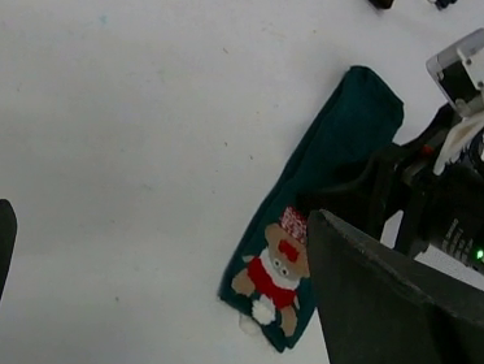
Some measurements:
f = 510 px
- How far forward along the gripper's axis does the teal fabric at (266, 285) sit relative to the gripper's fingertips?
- About 9.3 cm
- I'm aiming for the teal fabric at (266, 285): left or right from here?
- Right
